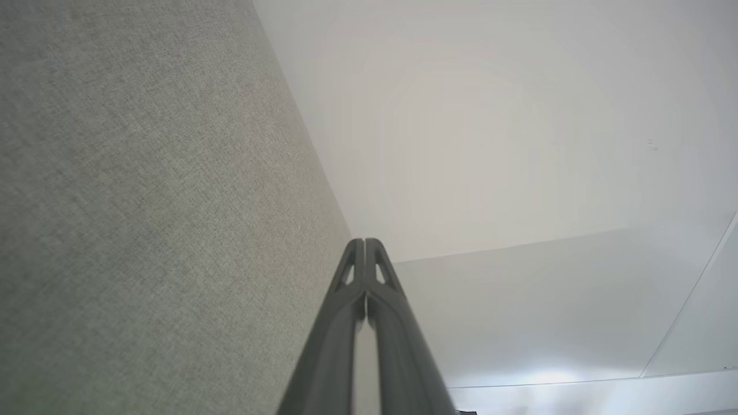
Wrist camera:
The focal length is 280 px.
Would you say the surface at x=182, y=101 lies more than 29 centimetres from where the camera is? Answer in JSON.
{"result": false}
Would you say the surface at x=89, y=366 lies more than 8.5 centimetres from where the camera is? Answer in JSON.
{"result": true}
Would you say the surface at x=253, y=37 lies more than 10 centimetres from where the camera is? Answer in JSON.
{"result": true}
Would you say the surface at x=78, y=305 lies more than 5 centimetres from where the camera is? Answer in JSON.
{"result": true}
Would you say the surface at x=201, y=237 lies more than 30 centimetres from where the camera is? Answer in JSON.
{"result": false}
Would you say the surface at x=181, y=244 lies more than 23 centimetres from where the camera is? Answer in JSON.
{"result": false}
